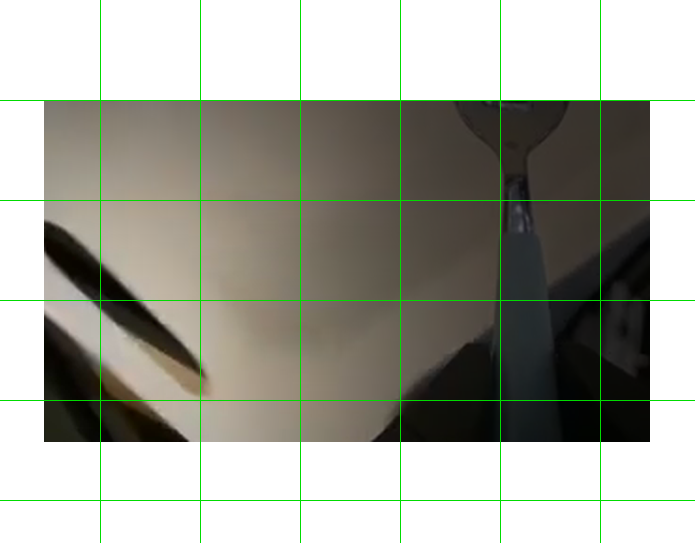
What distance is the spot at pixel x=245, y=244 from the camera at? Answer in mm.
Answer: 199 mm
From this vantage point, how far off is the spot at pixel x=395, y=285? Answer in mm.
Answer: 214 mm
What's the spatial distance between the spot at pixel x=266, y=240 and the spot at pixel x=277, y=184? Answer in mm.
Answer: 19 mm
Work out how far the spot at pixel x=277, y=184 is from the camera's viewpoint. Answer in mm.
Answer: 204 mm
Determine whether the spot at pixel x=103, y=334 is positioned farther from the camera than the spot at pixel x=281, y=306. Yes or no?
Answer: No
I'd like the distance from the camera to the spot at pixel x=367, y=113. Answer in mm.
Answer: 201 mm
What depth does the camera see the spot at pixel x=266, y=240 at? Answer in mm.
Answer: 202 mm
